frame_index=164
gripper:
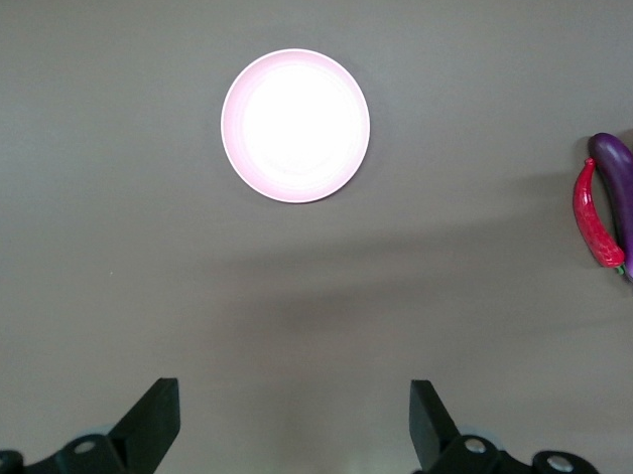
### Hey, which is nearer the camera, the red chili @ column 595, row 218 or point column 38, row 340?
the red chili @ column 595, row 218

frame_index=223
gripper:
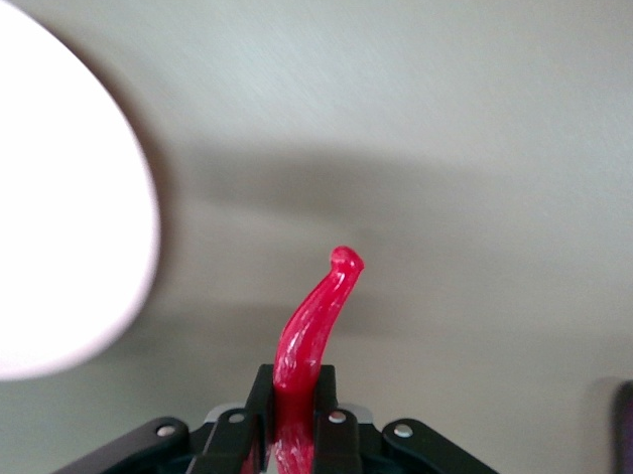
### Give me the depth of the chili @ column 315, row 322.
14.5 centimetres

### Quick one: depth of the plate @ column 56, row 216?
21.3 centimetres

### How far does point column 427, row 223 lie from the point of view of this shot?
23.0 centimetres

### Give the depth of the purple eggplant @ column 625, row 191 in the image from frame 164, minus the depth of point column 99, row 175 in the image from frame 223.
31.3 centimetres

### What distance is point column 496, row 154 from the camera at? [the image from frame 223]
22.0 centimetres

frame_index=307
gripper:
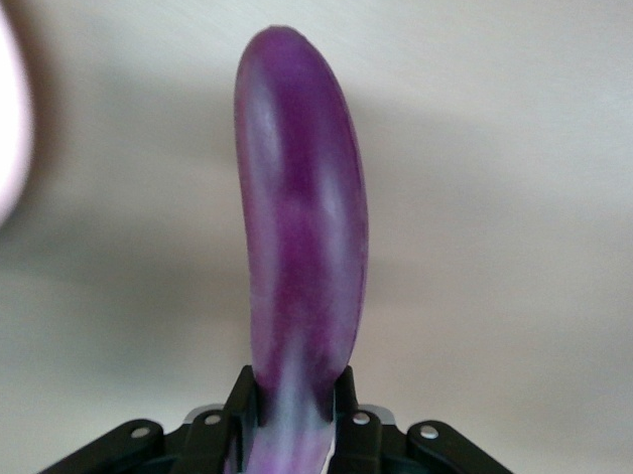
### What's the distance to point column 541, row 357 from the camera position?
28.8 centimetres

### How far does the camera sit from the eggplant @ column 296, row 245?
11.3 centimetres

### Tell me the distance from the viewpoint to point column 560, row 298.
26.7 centimetres

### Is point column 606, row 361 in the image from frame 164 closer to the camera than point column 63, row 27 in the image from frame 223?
no

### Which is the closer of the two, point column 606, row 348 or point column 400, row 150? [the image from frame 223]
point column 400, row 150

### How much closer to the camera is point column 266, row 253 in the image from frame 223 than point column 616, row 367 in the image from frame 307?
6.8 centimetres

